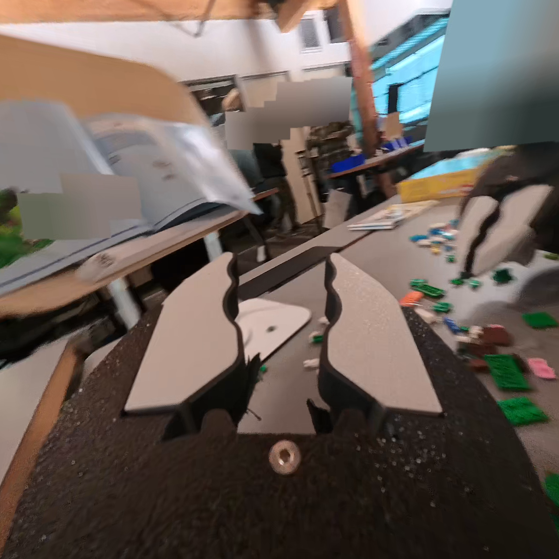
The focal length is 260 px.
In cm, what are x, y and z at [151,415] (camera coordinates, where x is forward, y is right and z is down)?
(6.1, -2.9, 3.1)

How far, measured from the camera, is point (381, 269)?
41.8 centimetres

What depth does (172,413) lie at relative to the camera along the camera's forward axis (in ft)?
0.202

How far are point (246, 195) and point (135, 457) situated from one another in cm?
36.4

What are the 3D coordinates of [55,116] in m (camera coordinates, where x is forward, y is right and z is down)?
(0.219, -0.188, -0.137)

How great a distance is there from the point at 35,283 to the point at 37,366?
11.71 inches

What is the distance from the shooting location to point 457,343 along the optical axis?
23.3 cm

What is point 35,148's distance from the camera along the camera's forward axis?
0.205 meters

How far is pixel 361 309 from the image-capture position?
9.1cm

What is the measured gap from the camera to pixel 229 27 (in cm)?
358.1

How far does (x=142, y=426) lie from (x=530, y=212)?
306 mm

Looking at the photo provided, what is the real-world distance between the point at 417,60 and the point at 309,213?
3304mm

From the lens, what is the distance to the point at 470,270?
0.250 metres

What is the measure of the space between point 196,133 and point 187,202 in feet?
0.558

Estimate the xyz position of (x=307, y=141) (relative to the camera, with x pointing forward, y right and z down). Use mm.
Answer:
(3515, 385, -1884)

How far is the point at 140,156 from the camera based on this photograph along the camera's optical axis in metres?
0.259

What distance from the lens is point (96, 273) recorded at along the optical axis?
0.212 m

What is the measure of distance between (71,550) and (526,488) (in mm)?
78
